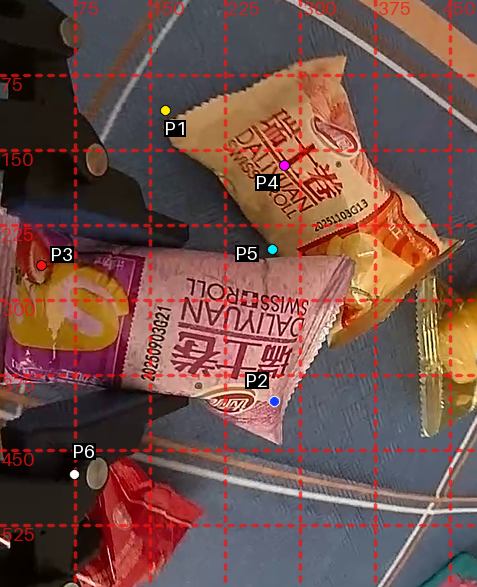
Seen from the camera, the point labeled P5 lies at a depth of 16.4 cm.
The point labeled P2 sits 11.9 cm from the camera.
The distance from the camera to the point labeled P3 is 9.6 cm.
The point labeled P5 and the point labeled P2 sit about 6.6 cm from each other.
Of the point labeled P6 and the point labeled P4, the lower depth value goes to the point labeled P6.
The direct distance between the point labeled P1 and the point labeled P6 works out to 12.4 cm.
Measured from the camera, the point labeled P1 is 14.5 cm away.
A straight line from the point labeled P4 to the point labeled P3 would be 7.7 cm long.
